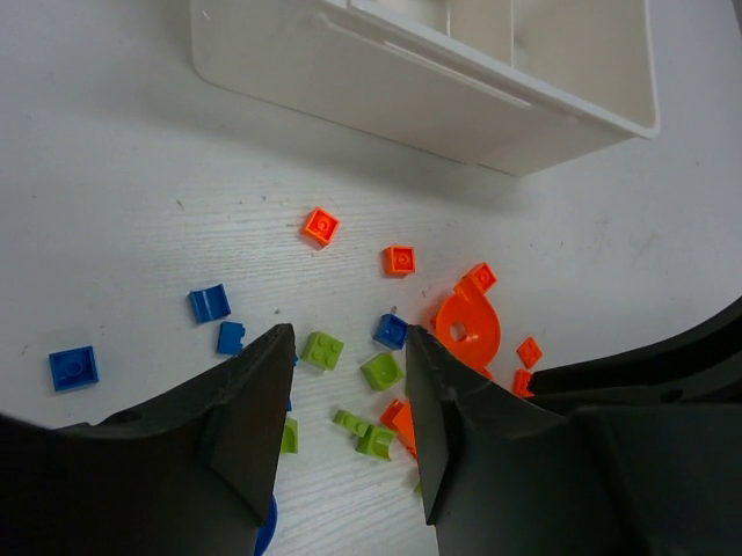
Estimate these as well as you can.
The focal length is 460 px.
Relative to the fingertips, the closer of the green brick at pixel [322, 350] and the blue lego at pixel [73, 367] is the green brick.
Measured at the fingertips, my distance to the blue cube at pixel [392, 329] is 0.111 meters.
